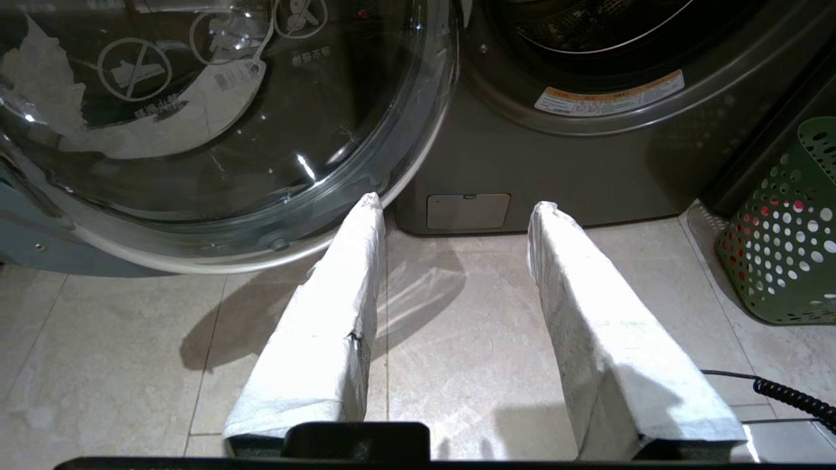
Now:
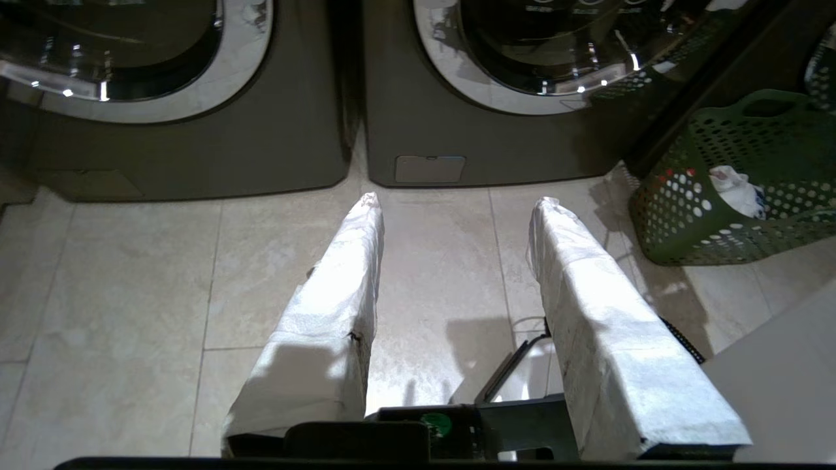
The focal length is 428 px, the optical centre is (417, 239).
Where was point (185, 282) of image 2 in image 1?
[178, 349]
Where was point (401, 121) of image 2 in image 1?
[431, 149]
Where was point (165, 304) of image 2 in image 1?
[152, 376]
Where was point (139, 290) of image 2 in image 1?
[125, 358]
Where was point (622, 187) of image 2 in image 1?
[702, 229]
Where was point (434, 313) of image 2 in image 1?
[479, 388]
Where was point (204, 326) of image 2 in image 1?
[194, 404]
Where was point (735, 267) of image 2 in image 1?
out of view
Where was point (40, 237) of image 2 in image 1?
[29, 298]
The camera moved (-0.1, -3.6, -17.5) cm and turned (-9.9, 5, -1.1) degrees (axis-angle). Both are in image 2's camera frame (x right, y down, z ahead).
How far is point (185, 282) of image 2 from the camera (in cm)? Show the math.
Same point in image 1: (178, 349)
Lens distortion: small
Without the rotation = (178, 349) rotated by (9.9, -5, 1.1) degrees = (133, 272)
Shift in x = 133 - 185 = -52 px
Pixels from centre = 133 - 417 = -284 px
Depth = (focal length × move right - pixels from centre × move ahead) / shift = (428 × (-0.1) - (-284) × (-17.5)) / (-52) = (-42.8 - 4970) / (-52) = -5012.8 / (-52) = 96.4 cm
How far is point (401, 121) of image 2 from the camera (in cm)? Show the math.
Same point in image 1: (431, 149)
Lens distortion: small
Without the rotation = (431, 149) rotated by (9.9, -5, 1.1) degrees = (396, 68)
Shift in y = 68 - 121 = -53 px
Pixels from centre = 68 - 239 = -171 px
Depth = (focal length × move down - pixels from centre × move ahead) / shift = (428 × (-3.6) - (-171) × (-17.5)) / (-53) = (-1540.8 - 2992.5) / (-53) = -4533.3 / (-53) = 85.5 cm
